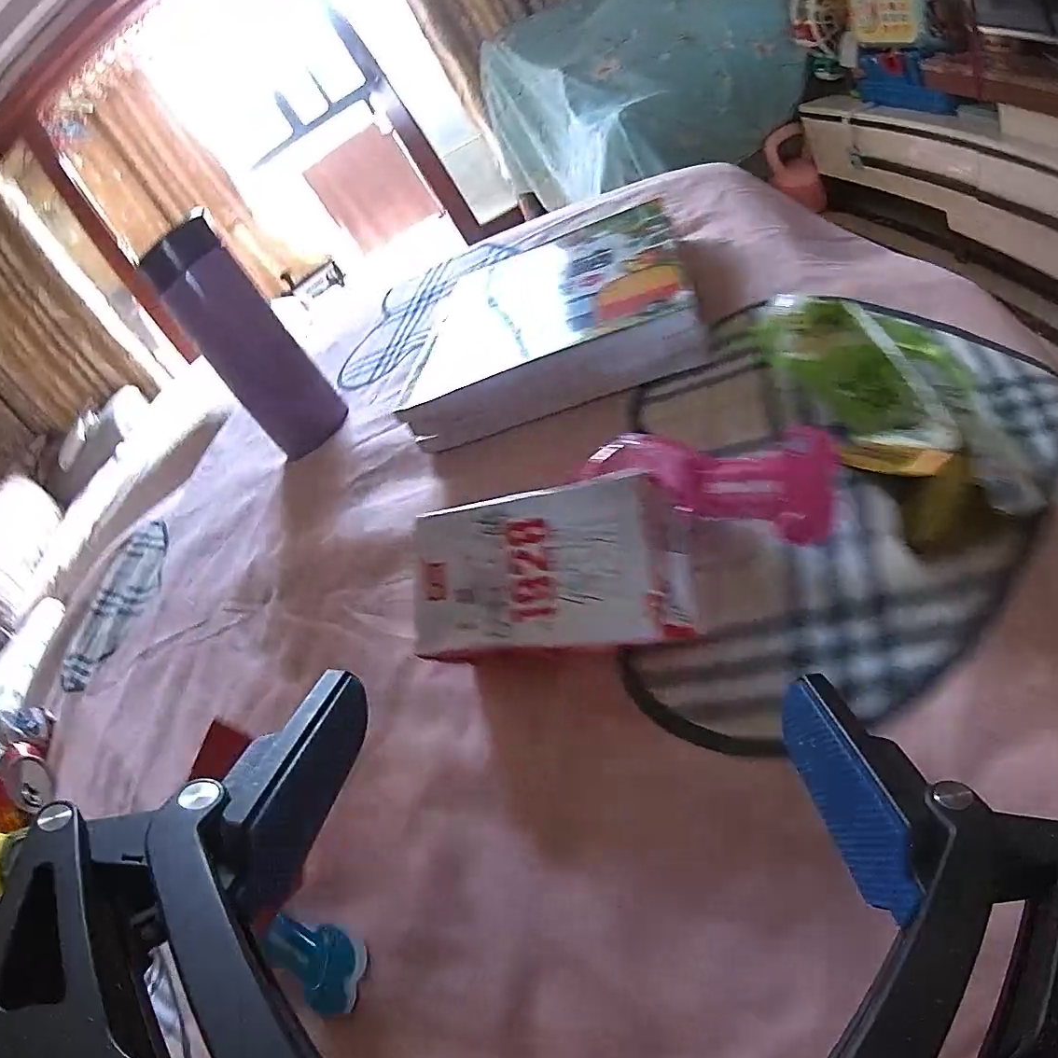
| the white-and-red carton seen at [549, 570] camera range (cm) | 16.6 |
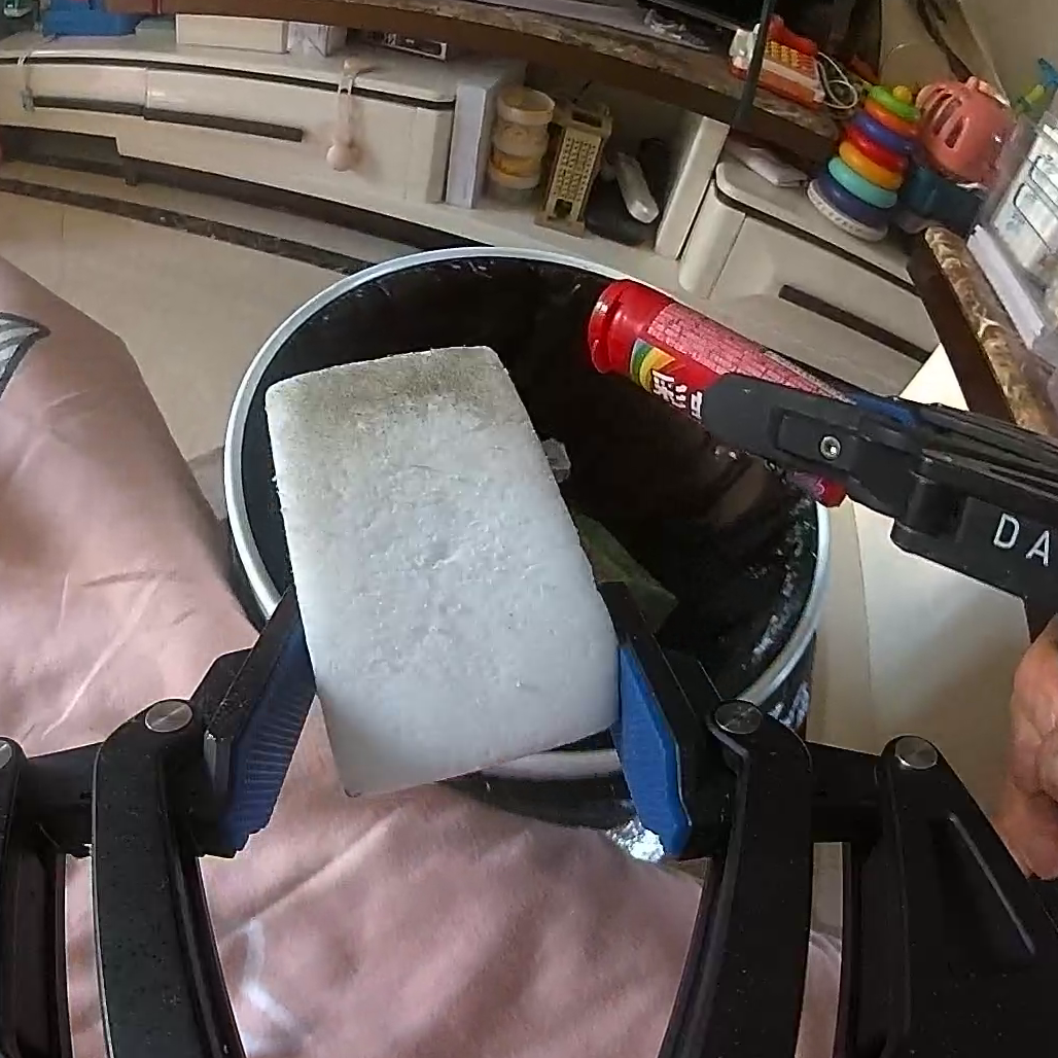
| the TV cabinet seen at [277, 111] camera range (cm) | 93.6 |
